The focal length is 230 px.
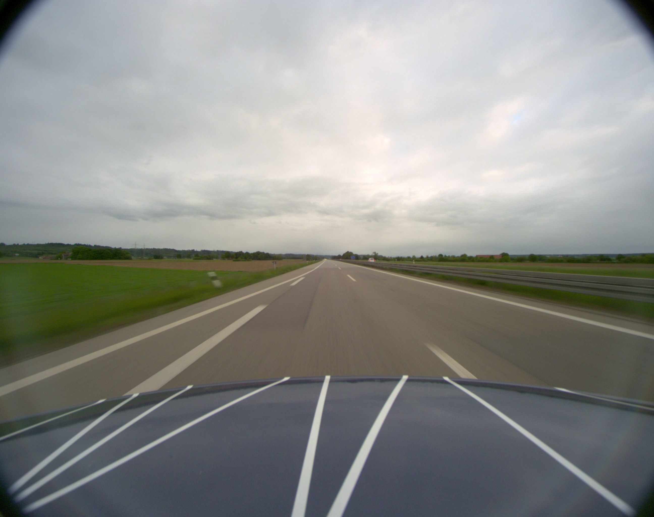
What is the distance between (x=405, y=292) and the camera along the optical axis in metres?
10.7

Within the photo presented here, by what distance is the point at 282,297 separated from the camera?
1019 cm

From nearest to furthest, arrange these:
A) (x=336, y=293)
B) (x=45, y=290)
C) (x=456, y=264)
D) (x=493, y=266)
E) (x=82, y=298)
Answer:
(x=336, y=293) < (x=82, y=298) < (x=45, y=290) < (x=493, y=266) < (x=456, y=264)

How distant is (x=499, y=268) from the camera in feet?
102

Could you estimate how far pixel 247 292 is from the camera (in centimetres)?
1208

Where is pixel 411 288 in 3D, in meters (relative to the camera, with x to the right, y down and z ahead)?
(4.33, 1.42, 11.94)

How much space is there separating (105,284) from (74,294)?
22.3ft

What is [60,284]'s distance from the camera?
974 inches

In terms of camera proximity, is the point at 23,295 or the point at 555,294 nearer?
the point at 555,294

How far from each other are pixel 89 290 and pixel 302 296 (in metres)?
23.2

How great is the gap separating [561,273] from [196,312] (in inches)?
1225

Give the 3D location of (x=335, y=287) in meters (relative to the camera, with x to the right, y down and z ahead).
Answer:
(0.40, 1.50, 12.93)

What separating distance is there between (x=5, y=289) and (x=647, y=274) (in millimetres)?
52961

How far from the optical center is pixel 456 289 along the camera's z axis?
37.3 ft

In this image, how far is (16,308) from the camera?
1378 centimetres

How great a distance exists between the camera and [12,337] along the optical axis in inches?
195

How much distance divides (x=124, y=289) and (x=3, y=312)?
9.00m

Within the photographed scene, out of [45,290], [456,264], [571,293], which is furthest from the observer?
[456,264]

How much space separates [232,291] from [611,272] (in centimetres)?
2939

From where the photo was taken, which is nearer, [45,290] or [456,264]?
[45,290]

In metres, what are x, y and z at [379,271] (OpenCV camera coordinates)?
(5.90, 1.20, 26.32)

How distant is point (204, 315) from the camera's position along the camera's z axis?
7138mm
